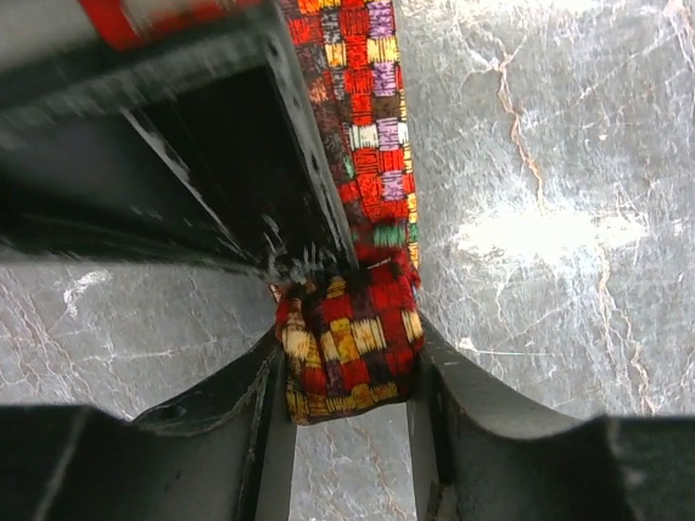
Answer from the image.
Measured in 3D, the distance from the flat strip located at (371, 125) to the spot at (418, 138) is two centimetres.
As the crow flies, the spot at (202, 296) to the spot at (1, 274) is seven centimetres.
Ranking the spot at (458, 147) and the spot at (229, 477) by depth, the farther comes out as the spot at (458, 147).
